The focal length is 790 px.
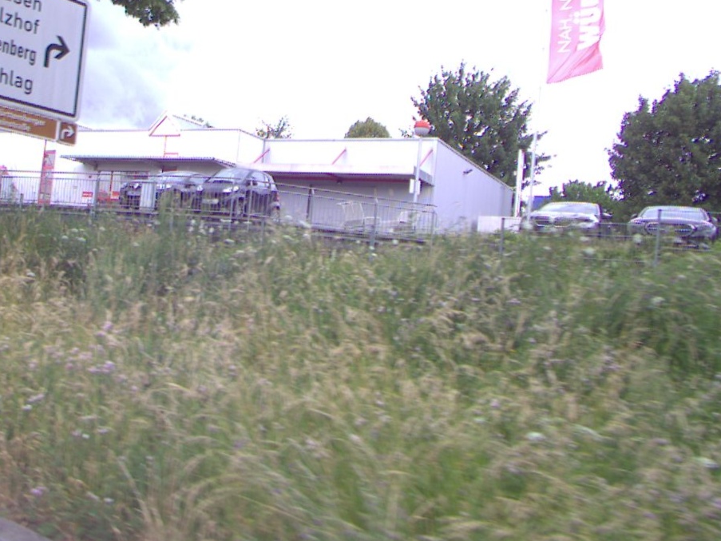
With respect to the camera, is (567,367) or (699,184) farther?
(699,184)

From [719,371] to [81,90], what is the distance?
5.58 metres

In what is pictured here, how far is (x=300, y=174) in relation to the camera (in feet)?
144

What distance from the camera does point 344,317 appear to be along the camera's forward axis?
6.93 metres

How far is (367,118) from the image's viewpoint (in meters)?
64.0

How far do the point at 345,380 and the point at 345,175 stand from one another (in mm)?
37536

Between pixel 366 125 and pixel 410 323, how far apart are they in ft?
189

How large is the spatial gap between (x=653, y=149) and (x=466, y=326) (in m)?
51.8

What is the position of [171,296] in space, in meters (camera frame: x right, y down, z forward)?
(-1.81, 0.24, 7.35)

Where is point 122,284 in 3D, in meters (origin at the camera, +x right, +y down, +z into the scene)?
(-2.02, 0.12, 6.48)

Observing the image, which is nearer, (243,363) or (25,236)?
(243,363)

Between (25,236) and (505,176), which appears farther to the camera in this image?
(505,176)

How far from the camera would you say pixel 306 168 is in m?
41.6

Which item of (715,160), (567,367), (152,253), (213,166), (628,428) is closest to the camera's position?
(628,428)

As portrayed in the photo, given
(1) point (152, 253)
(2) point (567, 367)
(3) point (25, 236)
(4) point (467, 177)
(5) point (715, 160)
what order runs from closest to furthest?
(2) point (567, 367) < (1) point (152, 253) < (3) point (25, 236) < (4) point (467, 177) < (5) point (715, 160)

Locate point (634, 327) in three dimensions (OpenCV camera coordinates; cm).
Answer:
(203, 40, 643)

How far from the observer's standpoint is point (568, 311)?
610 centimetres

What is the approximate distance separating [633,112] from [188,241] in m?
50.7

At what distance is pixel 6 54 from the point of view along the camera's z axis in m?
6.22

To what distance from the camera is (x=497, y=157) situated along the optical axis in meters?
58.9

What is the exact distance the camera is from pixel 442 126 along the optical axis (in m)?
59.7

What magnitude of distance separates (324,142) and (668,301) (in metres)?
38.6

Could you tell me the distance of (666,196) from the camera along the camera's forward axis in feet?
172
